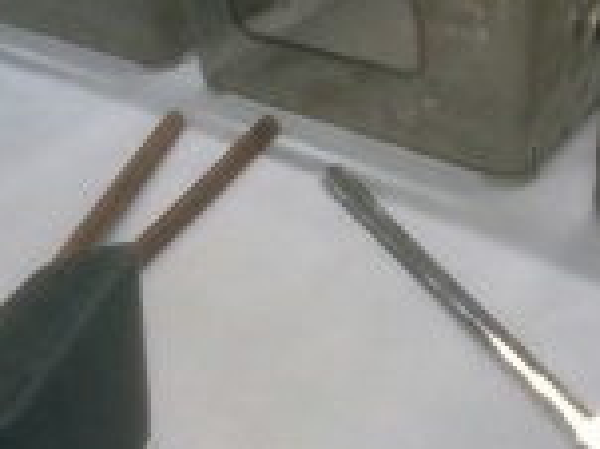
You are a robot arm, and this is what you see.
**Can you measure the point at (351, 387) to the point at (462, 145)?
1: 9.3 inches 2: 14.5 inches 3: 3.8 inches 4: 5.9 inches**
3

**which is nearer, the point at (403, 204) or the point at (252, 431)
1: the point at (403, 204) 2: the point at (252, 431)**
2

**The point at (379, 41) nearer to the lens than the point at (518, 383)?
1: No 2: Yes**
1

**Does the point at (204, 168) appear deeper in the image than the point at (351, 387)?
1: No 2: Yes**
2

